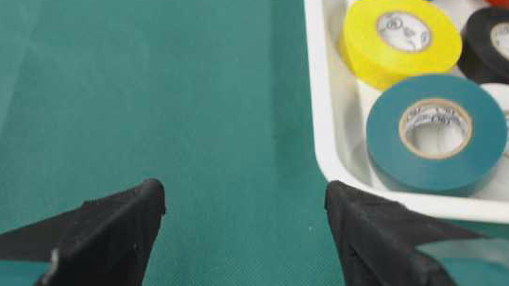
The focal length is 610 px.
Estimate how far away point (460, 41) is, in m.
0.378
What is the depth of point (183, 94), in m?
0.345
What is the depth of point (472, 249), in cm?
9.8
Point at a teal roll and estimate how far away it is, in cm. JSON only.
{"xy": [435, 131], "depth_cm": 35.1}
